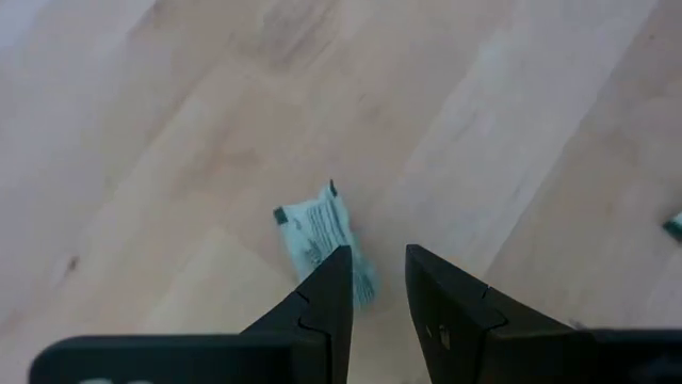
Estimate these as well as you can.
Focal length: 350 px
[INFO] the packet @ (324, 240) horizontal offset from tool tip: left 0.017 m
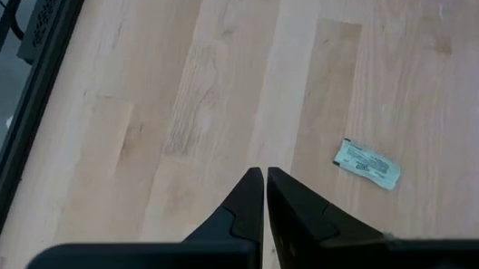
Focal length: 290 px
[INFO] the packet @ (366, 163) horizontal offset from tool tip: right 0.118 m
